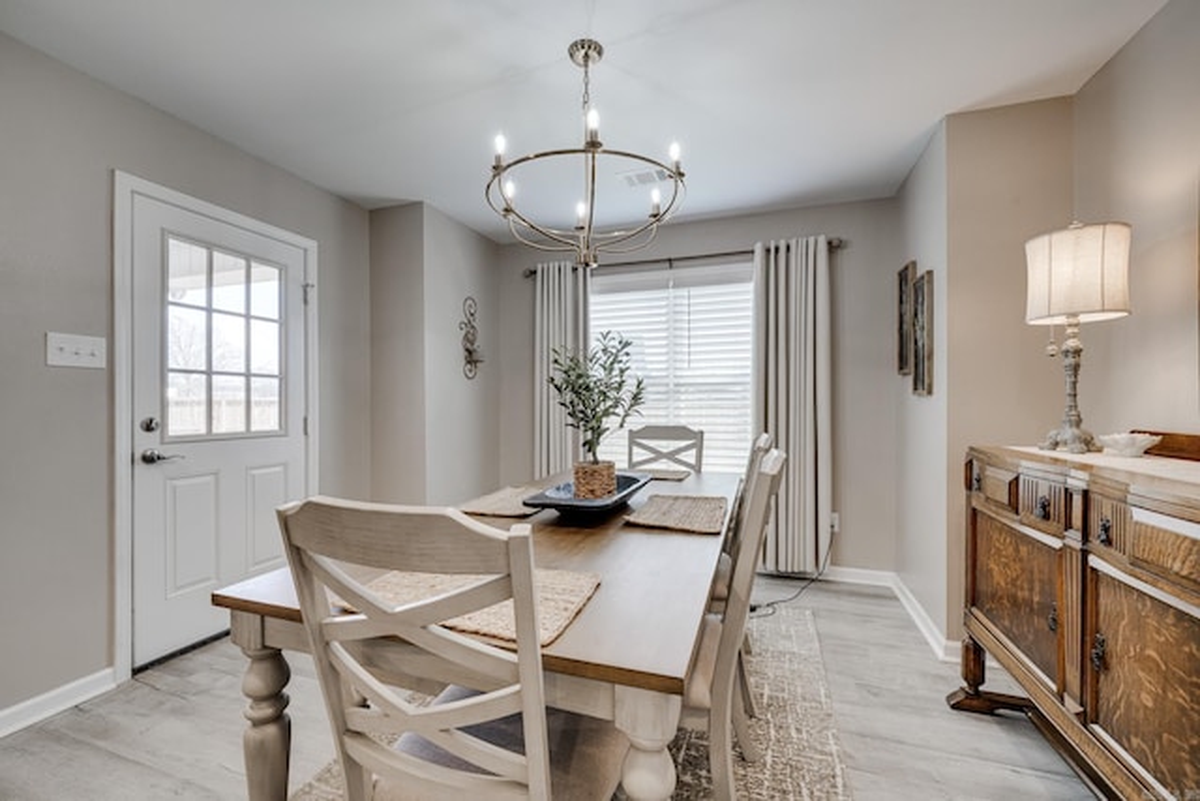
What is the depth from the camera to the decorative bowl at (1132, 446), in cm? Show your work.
Edges: (1096, 439), (1161, 439)
Actual span parallel to the image plane ≈ 19.5 cm
Span in pixels = 1161 − 1096 = 65 px
Focal length ≈ 530 px
Distance = focal length × actual span / span in pixels = 530 × 19.5 / 65 = 159.0 cm
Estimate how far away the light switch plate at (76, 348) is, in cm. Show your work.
Edges: (45, 348), (107, 352)
Actual span parallel to the image plane ≈ 24.4 cm
Span in pixels = √((107 − 45)² + (352 − 348)²) = 62 px
Distance = focal length × actual span / span in pixels = 530 × 24.4 / 62 = 208.6 cm
